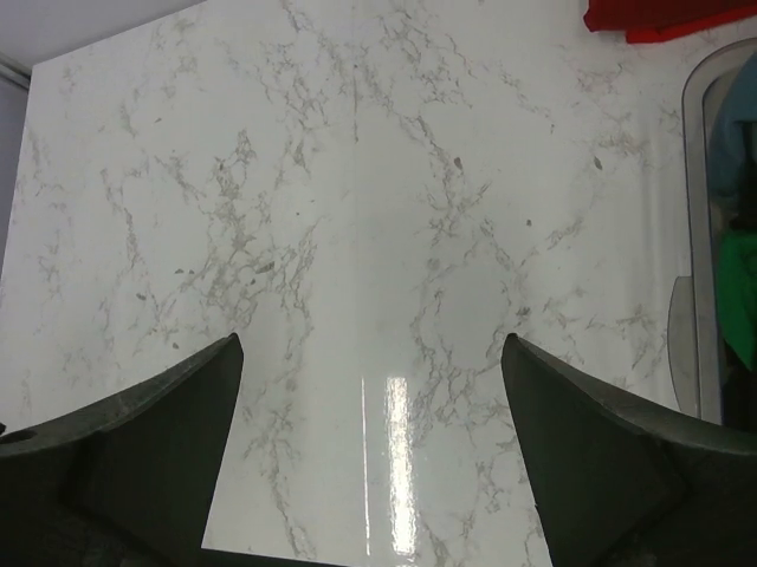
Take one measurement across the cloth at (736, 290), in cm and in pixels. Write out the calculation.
Actual span ≈ 9.3 cm
Endpoints: (736, 230), (736, 354)
Apparent span = 354 − 230 = 124 px
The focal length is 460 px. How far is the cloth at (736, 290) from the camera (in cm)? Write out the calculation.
Depth = focal length × actual span / apparent span = 460 × 9.3 / 124 = 34.5 cm
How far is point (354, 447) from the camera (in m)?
0.449
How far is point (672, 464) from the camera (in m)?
0.065
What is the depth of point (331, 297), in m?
0.487
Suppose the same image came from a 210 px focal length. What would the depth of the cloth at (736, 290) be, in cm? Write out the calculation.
Depth = focal length × actual span / apparent span = 210 × 9.3 / 124 = 15.8 cm
